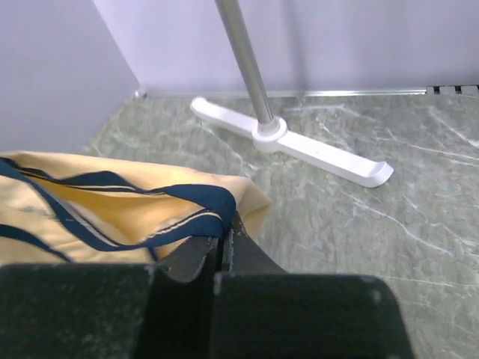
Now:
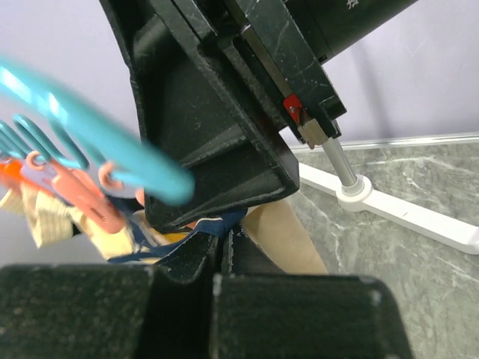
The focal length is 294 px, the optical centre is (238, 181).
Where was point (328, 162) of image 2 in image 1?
[245, 106]
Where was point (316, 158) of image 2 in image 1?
[234, 104]
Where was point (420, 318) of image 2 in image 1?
[323, 245]
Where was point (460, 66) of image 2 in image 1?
[373, 18]
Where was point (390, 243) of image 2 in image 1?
[300, 181]
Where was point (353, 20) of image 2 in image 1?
moved
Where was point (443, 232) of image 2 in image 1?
[349, 167]
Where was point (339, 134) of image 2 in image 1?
moved
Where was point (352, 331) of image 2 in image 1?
on the gripper
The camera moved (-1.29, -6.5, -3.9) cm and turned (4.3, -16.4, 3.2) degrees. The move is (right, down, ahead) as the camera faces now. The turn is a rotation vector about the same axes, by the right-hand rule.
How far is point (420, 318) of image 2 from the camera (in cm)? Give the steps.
In image 1: (323, 245)
Lens distortion: small
Corrected for the turn = (323, 245) rotated by (-4.3, 16.4, -3.2) degrees = (434, 271)
Parallax in y = 271 - 318 = -47 px
Pixels from centre = 271 - 181 = 90 px
Depth = (focal length * move down - pixels from centre * move ahead) / parallax = (294 * (-6.5) - 90 * (-3.9)) / (-47) = (-1911 - (-351)) / (-47) = -1560 / (-47) = 33.2 cm
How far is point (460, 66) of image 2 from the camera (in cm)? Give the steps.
In image 1: (373, 18)
Lens distortion: small
Corrected for the turn = (373, 18) rotated by (-4.3, 16.4, -3.2) degrees = (473, 7)
Parallax in y = 7 - 66 = -59 px
Pixels from centre = 7 - 181 = -174 px
Depth = (focal length * move down - pixels from centre * move ahead) / parallax = (294 * (-6.5) - (-174) * (-3.9)) / (-59) = (-1911 - 678.6) / (-59) = -2589.6 / (-59) = 43.9 cm
